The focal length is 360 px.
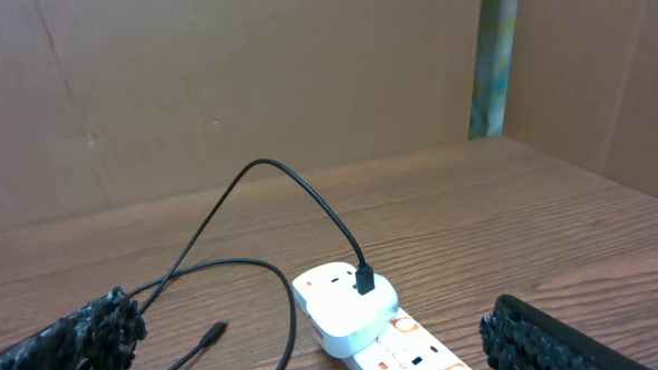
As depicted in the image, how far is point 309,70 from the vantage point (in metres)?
0.586

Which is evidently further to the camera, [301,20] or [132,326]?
[301,20]

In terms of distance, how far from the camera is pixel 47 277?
425 millimetres

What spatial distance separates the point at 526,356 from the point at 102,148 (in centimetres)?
61.9

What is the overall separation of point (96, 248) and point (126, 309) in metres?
0.471

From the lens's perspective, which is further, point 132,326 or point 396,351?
point 396,351

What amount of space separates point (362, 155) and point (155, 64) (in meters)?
0.374

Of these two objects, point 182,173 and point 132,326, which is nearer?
point 132,326

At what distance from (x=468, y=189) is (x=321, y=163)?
25.2 centimetres

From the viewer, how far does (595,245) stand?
0.397 metres

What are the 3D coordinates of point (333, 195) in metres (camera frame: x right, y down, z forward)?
(0.007, 0.016, 0.552)

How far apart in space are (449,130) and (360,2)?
29.1 centimetres

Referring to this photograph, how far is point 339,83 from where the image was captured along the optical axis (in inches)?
23.93

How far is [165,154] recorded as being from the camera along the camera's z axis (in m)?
0.575

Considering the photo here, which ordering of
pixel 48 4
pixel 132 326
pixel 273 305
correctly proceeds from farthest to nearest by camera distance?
1. pixel 48 4
2. pixel 273 305
3. pixel 132 326

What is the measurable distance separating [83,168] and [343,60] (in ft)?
1.481

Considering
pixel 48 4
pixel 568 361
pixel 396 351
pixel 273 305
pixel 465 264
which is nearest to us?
pixel 568 361

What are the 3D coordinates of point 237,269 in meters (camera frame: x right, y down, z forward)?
(-0.105, 0.097, 0.410)

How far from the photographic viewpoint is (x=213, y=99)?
0.563 metres

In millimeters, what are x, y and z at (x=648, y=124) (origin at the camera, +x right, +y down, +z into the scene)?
(411, -78, 470)

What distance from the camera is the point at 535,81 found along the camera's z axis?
2.059 ft

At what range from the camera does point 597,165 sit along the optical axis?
545 millimetres

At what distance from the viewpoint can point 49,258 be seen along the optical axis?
1.515 feet
